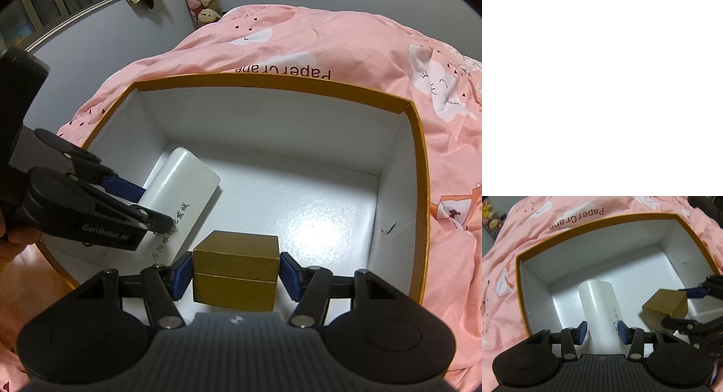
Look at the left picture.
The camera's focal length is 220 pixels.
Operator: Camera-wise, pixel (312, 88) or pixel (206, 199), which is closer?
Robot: pixel (312, 88)
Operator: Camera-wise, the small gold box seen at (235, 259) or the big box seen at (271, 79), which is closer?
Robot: the small gold box
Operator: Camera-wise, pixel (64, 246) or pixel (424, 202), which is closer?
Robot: pixel (424, 202)
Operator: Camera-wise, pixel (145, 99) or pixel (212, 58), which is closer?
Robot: pixel (145, 99)
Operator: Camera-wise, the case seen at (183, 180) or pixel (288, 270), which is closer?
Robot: pixel (288, 270)
